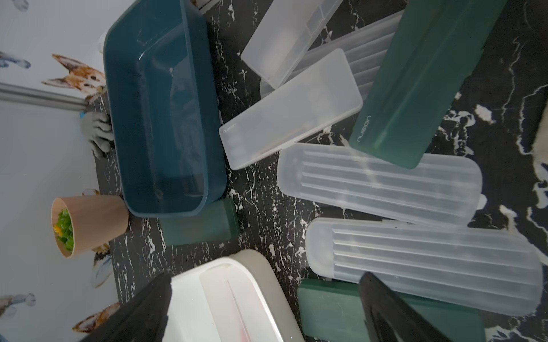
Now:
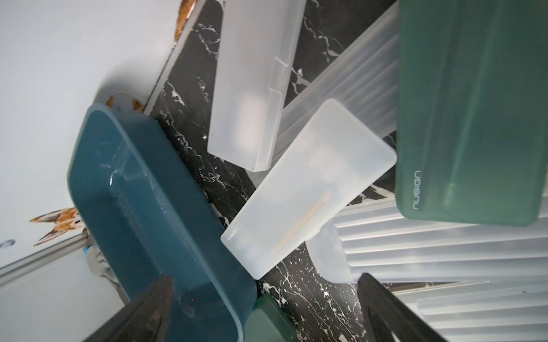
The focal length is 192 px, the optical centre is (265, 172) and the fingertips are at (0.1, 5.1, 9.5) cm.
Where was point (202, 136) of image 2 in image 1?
[237, 52]
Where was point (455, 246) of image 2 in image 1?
[371, 188]
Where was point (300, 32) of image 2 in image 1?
[343, 4]
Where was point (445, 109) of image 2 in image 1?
[401, 81]
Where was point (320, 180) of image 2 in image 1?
[308, 110]
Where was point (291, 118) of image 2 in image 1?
[307, 62]
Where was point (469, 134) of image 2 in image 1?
[409, 98]
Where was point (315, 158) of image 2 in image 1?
[311, 92]
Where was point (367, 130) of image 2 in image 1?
[353, 79]
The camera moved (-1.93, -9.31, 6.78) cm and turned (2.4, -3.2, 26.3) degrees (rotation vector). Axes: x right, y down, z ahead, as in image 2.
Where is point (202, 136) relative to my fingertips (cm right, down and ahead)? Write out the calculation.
Same point in image 1: (237, 52)
Lens distortion: small, but non-square pixels can throw off triangulation
Depth by eye: about 27.9 cm
Right of the camera: about -9.2 cm
Down from the camera: about -4.9 cm
Offset = (right, down, depth) - fingertips = (-9.2, -4.9, 27.9) - (0.1, 5.1, 9.5) = (-9.3, -10.0, 18.4) cm
Between the fingers? no
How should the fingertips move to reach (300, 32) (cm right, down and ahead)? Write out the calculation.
Same point in image 1: (343, 4)
Lens distortion: small, but non-square pixels can throw off triangulation
Depth by eye: about 18.9 cm
Right of the camera: about 3.5 cm
Down from the camera: about -12.9 cm
Offset = (right, down, depth) - fingertips = (3.5, -12.9, 18.9) - (0.1, 5.1, 9.5) = (3.4, -18.0, 9.4) cm
Between the fingers? no
